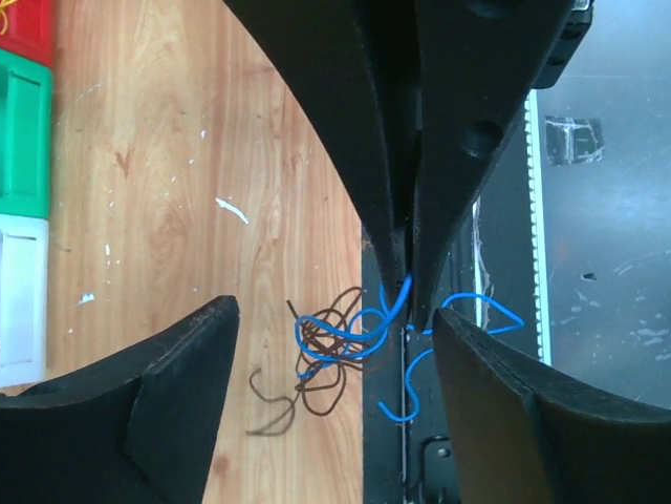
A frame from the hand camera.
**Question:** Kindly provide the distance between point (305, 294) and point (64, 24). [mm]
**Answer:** 314 mm

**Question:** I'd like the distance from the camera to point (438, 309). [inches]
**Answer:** 5.5 in

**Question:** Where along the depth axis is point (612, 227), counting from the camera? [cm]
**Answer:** 41.6 cm

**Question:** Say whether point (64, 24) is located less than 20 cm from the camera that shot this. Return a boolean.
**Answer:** false

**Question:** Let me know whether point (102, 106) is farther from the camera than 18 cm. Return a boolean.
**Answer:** true

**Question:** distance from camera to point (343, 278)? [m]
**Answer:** 0.389 m

